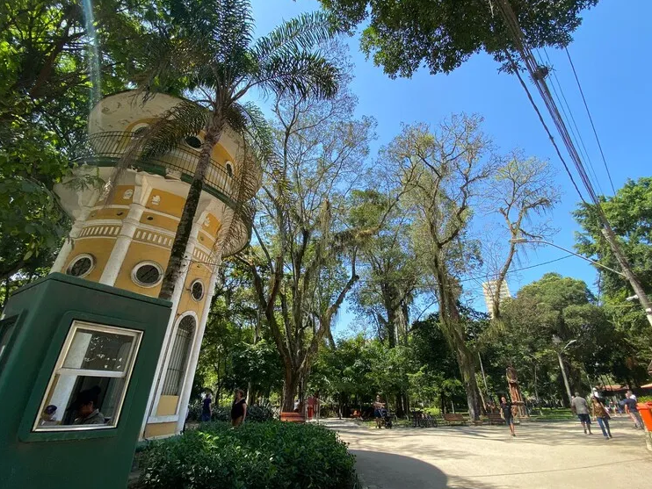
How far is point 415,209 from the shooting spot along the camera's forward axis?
75.0ft

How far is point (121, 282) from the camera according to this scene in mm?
9766

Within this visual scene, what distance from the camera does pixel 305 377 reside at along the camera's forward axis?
51.4 feet

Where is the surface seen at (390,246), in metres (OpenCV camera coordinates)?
(4.88, 0.12, 26.26)

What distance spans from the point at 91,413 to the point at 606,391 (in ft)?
177

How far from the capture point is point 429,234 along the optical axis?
22.0 metres

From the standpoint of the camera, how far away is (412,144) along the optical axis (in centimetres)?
2160

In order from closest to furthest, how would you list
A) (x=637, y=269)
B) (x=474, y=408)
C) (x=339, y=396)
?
(x=474, y=408), (x=637, y=269), (x=339, y=396)

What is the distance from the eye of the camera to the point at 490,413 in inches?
758

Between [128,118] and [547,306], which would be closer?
[128,118]

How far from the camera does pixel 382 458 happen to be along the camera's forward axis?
9521 mm

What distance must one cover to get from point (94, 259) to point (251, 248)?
423 inches

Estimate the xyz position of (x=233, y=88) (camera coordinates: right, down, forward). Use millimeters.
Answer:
(-2312, -3918, 8807)

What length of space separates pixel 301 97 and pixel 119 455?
28.5ft

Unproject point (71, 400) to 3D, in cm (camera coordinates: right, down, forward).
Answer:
(-267, 164, 377)

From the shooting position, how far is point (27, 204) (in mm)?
5418

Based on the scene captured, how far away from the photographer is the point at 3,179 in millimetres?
5469

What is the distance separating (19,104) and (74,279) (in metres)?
8.30

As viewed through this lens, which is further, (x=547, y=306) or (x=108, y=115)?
(x=547, y=306)

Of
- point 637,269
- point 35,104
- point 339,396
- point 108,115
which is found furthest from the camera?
point 339,396

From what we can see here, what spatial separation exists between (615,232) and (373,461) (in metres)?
31.3

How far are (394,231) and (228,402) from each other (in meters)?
22.4
